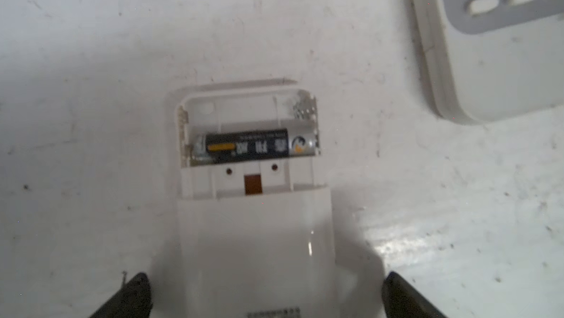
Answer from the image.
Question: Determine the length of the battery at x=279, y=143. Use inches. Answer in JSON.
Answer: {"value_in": 1.8}

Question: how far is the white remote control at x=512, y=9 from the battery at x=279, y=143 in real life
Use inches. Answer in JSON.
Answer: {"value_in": 3.3}

